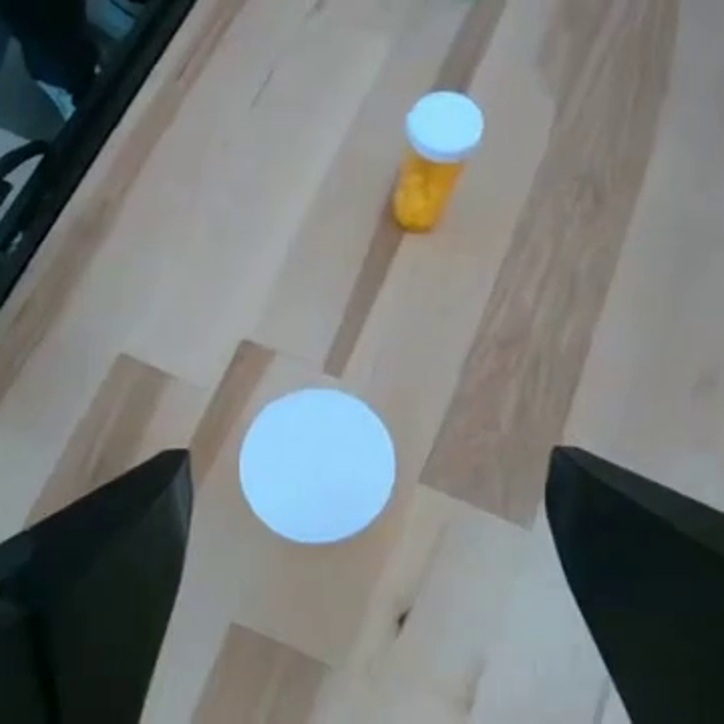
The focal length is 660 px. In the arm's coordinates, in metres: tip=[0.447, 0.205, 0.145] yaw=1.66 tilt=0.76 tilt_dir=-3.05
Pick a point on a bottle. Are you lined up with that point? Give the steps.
Bottle: at (445, 119)
Where the gripper would land if lowered vertically: (351, 542)
Gap right in the picture ≈ 0.035 m
Gap up in the picture ≈ 0.145 m
Picture right, in the arm's axes = (cos(yaw), sin(yaw)) = (cos(1.66), sin(1.66)) = (-0.089, 0.996)
Picture up, in the arm's axes = (-sin(yaw), cos(yaw)) = (-0.996, -0.089)
Move = gap right × picture right + gap up × picture up = 0.035 × (-0.089, 0.996) + 0.145 × (-0.996, -0.089) = (-0.148, 0.022) m
New position = tip + move = (0.447, 0.205) + (-0.148, 0.022) = (0.299, 0.227) m
Distance to move = √((-0.148)² + 0.022²) = 0.150 m
Lined up (within 0.02 m)? 0.150 ≥ 0.02, so no
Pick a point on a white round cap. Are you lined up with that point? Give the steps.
White round cap: at (318, 463)
Where the gripper would land if lowered vertically: (351, 542)
Gap right in the picture ≈ -0.009 m
Gap up in the picture ≈ 0.022 m
Picture right, in the arm's axes = (cos(yaw), sin(yaw)) = (cos(1.66), sin(1.66)) = (-0.089, 0.996)
Picture up, in the arm's axes = (-sin(yaw), cos(yaw)) = (-0.996, -0.089)
Move = gap right × picture right + gap up × picture up = -0.009 × (-0.089, 0.996) + 0.022 × (-0.996, -0.089) = (-0.021, -0.011) m
New position = tip + move = (0.447, 0.205) + (-0.021, -0.011) = (0.426, 0.194) m
Distance to move = √((-0.021)² + (-0.011)²) = 0.024 m
Lined up (within 0.02 m)? 0.024 ≥ 0.02, so no
